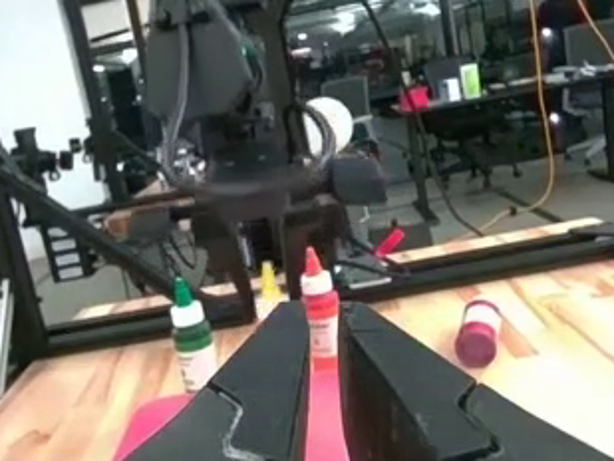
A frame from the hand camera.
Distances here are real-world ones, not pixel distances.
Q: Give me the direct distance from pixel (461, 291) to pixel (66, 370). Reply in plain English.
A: Approximately 465 mm.
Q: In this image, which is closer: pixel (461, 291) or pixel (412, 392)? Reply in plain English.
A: The nearer one is pixel (412, 392).
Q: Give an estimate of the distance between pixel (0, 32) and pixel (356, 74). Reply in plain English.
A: approx 2188 mm
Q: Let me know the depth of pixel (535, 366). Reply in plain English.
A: Somewhere near 551 mm.
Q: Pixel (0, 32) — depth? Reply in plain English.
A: The depth is 3451 mm.
